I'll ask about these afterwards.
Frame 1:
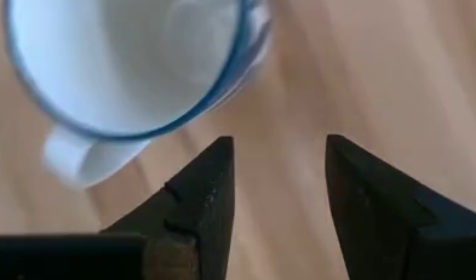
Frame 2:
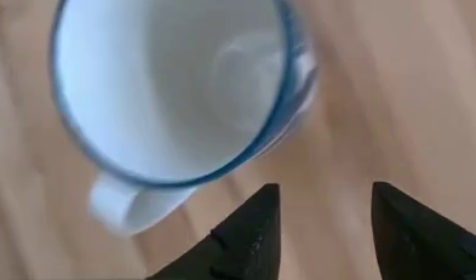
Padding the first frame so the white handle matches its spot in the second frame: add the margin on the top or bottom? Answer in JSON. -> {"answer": "top"}
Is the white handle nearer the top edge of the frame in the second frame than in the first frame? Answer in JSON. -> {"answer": "no"}
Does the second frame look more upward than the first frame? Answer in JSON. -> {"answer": "yes"}
